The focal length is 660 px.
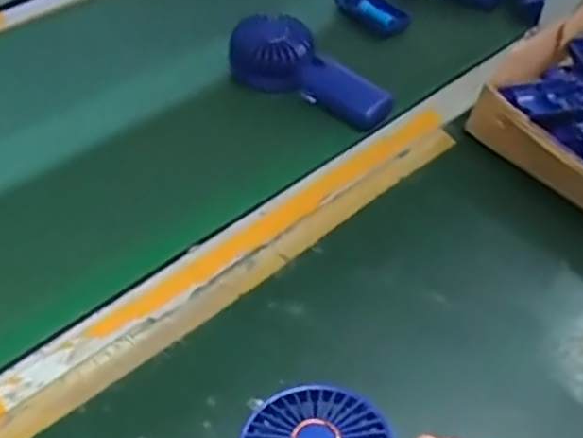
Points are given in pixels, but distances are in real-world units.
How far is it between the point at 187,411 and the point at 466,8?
64.1 centimetres

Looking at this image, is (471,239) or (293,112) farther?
(293,112)

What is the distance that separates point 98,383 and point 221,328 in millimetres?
91

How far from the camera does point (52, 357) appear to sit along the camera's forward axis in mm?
453

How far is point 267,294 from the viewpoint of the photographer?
0.489m

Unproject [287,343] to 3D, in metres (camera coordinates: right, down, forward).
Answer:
(-0.003, 0.089, 0.468)

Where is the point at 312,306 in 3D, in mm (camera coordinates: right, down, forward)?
(15, 64, 481)

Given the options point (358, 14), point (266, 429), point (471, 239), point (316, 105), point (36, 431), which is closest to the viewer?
point (266, 429)

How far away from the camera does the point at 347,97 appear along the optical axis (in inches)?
25.23

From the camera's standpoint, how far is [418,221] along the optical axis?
20.63 inches

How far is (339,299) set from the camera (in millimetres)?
485

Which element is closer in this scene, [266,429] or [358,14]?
[266,429]

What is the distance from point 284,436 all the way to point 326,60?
0.407 meters

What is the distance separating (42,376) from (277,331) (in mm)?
163

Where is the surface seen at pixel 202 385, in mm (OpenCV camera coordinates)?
(-60, 113, 444)

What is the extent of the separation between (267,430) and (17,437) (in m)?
0.165

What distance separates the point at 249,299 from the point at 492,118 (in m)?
0.275

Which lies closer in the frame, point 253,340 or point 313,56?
point 253,340

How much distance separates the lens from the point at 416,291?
19.66 inches

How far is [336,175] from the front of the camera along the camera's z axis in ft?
1.853

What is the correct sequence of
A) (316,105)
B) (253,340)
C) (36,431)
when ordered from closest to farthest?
(36,431), (253,340), (316,105)

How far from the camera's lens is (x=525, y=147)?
1.845 ft

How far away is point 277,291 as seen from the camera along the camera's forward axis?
48.8 centimetres
